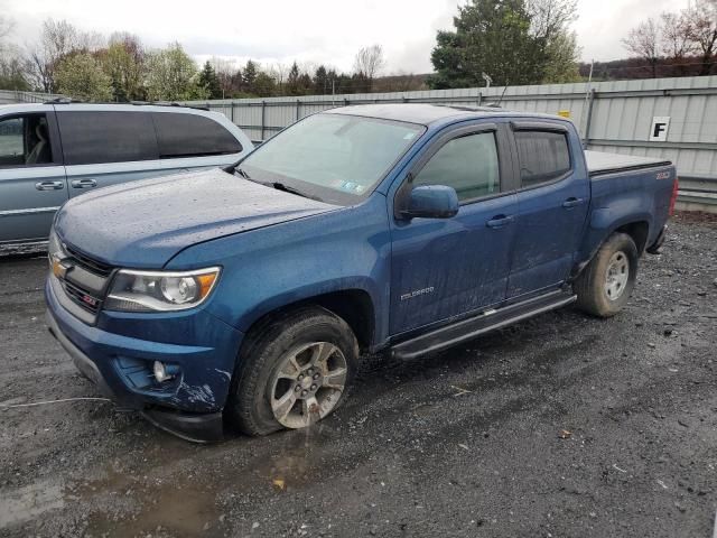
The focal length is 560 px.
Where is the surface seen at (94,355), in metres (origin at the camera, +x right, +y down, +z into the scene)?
(-1.28, 0.42, 2.71)

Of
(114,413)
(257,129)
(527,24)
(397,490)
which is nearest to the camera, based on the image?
(397,490)

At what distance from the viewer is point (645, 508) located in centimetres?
277

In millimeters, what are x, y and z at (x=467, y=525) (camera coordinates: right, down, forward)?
(507, 1187, 2594)

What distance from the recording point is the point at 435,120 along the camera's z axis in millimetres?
3684

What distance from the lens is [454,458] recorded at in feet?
10.1

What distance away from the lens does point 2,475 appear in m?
2.75

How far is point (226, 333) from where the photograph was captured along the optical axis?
267 centimetres

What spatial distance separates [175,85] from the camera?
45.7m

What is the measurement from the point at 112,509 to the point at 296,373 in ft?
3.54

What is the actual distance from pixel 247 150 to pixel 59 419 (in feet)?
14.7

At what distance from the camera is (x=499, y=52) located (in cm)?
2981

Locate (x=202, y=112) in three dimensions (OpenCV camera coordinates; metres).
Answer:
(-1.92, -1.92, 6.88)

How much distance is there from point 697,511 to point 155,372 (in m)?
2.74

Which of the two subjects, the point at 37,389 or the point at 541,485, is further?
the point at 37,389

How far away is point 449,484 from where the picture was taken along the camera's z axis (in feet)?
9.41

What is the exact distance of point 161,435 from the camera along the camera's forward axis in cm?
314

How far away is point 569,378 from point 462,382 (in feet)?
2.76

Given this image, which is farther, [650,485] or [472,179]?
[472,179]

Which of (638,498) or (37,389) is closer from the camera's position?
(638,498)

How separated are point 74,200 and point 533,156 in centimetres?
321

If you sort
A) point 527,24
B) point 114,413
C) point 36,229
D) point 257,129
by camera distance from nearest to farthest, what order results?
point 114,413 → point 36,229 → point 257,129 → point 527,24

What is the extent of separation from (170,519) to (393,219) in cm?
192
